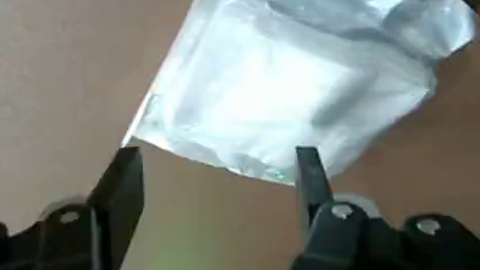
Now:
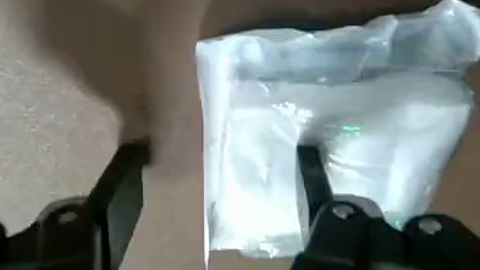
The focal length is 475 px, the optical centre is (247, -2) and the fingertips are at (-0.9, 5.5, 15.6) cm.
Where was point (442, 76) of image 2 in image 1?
[416, 57]
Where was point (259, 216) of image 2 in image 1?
[198, 126]
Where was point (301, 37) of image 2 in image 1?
out of view
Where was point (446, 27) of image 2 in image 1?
[438, 16]
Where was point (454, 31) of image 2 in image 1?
[443, 22]
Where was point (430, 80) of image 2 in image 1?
[404, 57]
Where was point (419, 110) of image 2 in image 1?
[385, 79]
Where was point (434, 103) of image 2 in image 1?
[400, 77]
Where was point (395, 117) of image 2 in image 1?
[360, 78]
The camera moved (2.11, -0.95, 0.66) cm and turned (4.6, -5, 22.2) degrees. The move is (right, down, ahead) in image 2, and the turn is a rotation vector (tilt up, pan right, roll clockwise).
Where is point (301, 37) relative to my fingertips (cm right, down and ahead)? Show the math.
In image 1: out of view, so can't triangulate
Depth ≈ 13.8 cm
Right of the camera = (x - centre x) · depth / focal length = (301 - 247) · 13.8 / 475 = 1.6 cm
Down from the camera = (y - centre y) · depth / focal length = (37 - (-2)) · 13.8 / 475 = 1.1 cm
Offset = (right, down, depth) - fingertips = (1.6, 1.1, 13.8) - (-0.9, 5.5, 15.6) = (2.5, -4.4, -1.8) cm
Between the fingers? no
